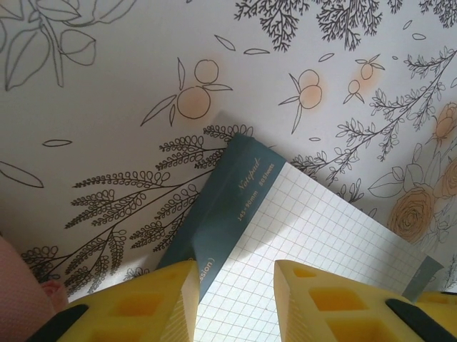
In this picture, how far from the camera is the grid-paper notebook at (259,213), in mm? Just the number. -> 100
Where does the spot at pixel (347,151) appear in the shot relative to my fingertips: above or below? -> above
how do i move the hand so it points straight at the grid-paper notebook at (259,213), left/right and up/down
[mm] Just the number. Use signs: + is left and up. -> (-8, 14)
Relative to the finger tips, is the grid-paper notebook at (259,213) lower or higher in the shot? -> higher
